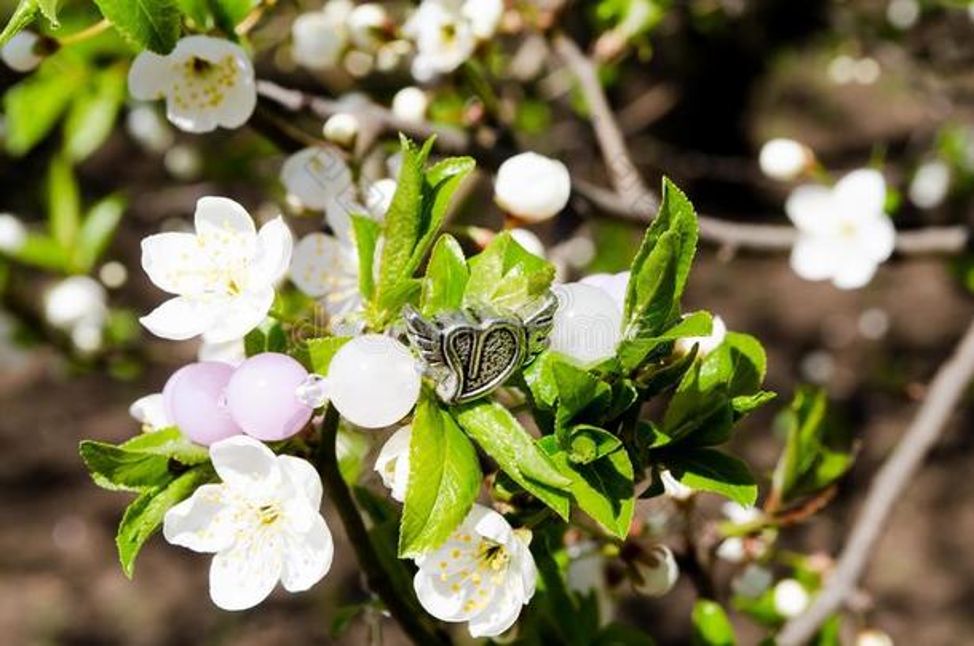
How wide does the white flower with five petals near (254, 523) measure? A rough figure will do.
2 centimetres

Estimate the distance that separates the white flower with five petals near (254, 523) and the white bead near (374, 382). A rough figure will do.
3 centimetres

